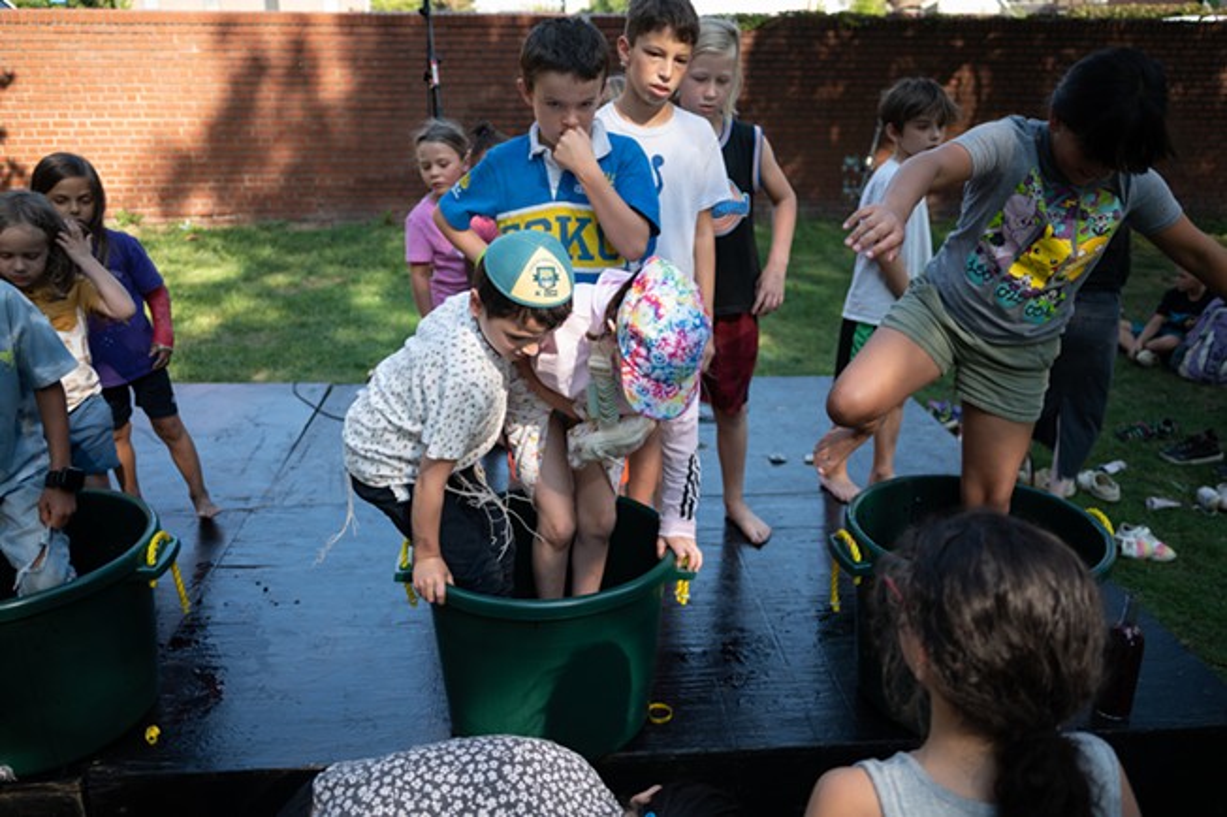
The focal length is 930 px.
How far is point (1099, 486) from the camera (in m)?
4.234
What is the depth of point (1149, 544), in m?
3.689
